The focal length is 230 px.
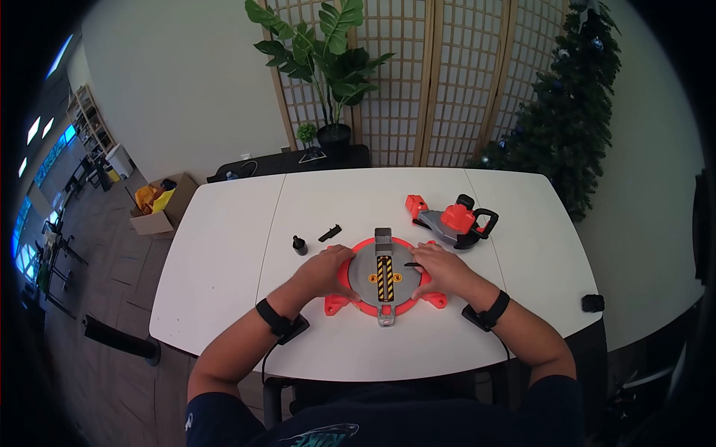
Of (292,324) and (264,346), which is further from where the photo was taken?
(292,324)

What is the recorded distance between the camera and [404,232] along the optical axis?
1.810 ft

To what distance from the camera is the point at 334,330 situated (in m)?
0.439

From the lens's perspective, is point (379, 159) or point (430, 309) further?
point (379, 159)

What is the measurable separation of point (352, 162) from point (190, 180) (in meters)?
1.313

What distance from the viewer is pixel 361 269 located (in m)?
0.473

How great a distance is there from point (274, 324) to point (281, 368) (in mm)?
156

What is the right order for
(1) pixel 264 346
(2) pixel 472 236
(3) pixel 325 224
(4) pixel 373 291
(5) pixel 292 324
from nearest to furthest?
(1) pixel 264 346, (5) pixel 292 324, (4) pixel 373 291, (2) pixel 472 236, (3) pixel 325 224

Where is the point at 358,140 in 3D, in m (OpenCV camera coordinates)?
(-0.025, -0.517, 1.300)

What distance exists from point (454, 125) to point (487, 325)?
3.882 feet

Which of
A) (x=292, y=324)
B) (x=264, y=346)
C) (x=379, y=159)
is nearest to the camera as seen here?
(x=264, y=346)

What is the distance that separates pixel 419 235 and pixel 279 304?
362 millimetres

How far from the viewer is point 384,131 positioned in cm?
123.8

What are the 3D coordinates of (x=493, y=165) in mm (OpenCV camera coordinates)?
(698, -331, 1047)

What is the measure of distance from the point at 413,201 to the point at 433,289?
0.241 meters

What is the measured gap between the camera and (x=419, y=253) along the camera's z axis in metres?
0.446

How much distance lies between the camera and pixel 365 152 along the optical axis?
48.98 inches

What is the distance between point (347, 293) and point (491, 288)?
0.263 m

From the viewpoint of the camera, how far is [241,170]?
1200mm

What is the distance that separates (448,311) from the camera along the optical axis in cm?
44.9

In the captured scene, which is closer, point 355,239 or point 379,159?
point 355,239

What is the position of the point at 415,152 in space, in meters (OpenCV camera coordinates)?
(0.326, -0.468, 1.350)

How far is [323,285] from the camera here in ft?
1.239
